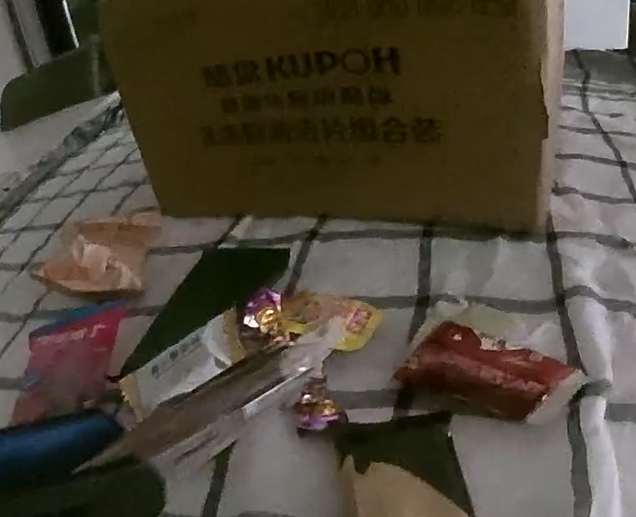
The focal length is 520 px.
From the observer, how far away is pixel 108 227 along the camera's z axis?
28.2cm

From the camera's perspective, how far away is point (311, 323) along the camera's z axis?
0.19 metres

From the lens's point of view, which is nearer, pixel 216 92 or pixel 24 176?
pixel 216 92

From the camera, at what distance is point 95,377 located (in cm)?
19.9

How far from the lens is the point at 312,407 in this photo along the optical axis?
0.17m

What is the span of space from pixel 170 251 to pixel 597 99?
368 millimetres

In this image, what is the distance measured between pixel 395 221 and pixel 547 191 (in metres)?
0.08

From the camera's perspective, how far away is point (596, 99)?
395 mm

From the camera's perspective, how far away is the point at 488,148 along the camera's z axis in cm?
21.5

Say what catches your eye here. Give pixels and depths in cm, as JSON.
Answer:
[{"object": "crumpled tan wrapper", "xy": [93, 254], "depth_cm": 26.0}, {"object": "red bar", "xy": [482, 368], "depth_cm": 15.4}, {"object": "cardboard box", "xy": [343, 75], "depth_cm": 22.2}]

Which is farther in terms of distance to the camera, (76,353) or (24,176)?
(24,176)

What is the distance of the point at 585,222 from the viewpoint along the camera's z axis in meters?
0.24

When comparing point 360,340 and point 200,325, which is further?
point 200,325

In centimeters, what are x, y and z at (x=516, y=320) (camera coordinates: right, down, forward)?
(7.4, 2.1, 18.1)

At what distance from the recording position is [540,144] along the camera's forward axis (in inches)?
7.97

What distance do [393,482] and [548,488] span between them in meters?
0.05

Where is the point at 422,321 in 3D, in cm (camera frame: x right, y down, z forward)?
(4.1, 2.5, 20.1)
